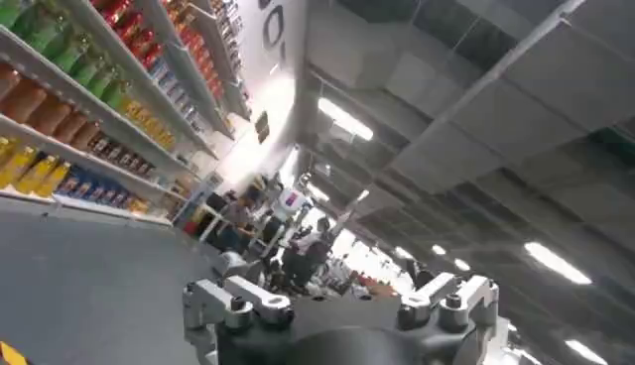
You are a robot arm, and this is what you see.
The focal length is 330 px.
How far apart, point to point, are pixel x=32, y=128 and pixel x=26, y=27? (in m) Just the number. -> 0.48
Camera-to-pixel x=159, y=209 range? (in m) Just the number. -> 3.96
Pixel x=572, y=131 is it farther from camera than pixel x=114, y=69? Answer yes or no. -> Yes
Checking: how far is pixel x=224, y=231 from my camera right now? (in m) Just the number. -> 5.57
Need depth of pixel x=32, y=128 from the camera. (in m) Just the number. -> 1.52
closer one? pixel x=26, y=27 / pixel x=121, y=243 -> pixel x=26, y=27
